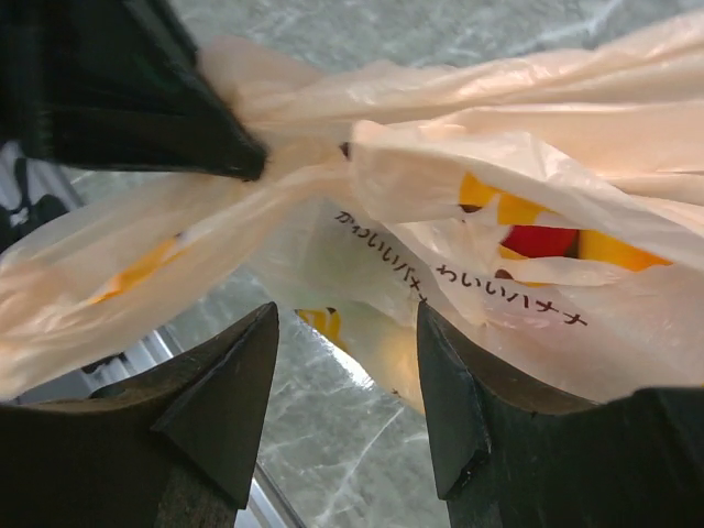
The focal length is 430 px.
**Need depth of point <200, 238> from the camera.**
16cm

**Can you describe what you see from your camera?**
A pale peach, see-through plastic bag with Japanese lettering and yellow and red areas stretches across the view over a grey marbled surface. Two dark gripper fingers reach in from the bottom, and another black tapered part comes in from the upper left. Some silvery metal edges are visible on the left.

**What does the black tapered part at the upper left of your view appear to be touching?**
It appears to be touching a pale, thin plastic bag.

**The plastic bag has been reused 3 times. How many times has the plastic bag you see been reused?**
The plastic bag has been reused 3 times.

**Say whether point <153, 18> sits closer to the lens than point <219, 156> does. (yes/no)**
yes

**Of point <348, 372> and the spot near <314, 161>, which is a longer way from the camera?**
point <348, 372>

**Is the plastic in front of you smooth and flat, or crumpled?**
It is crumpled, with many folds and creases.

